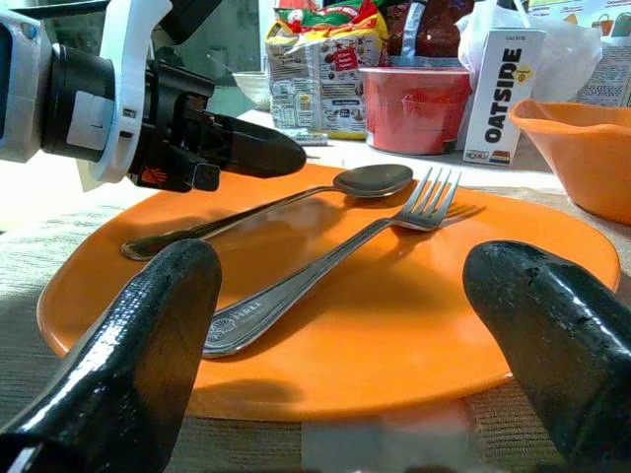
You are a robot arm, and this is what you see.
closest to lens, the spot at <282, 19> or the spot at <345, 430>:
spot at <345, 430>
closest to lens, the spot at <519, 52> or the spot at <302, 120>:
spot at <519, 52>
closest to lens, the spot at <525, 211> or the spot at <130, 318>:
spot at <130, 318>
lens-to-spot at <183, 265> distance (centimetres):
8.1
